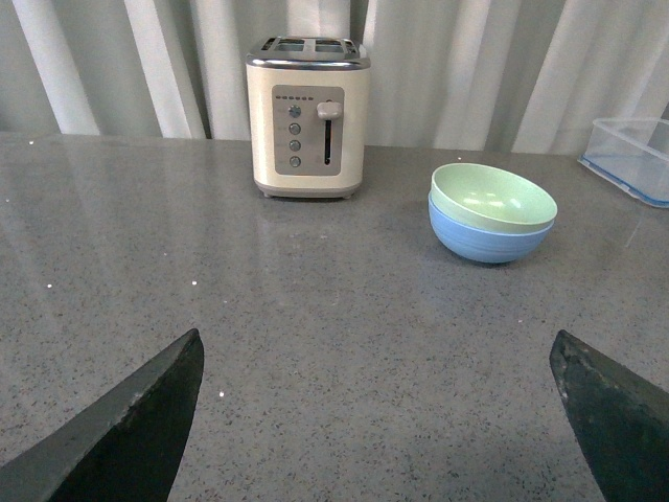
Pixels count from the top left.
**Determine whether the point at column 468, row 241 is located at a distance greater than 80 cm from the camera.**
nope

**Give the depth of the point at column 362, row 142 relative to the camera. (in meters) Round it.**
Looks like 0.54 m.

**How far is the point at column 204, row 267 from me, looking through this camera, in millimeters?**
Around 437 mm.

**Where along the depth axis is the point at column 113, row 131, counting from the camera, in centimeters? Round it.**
Maybe 80 cm.

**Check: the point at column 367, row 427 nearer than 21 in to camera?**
yep

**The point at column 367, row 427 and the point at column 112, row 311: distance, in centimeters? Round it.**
Around 25 cm, point to point.

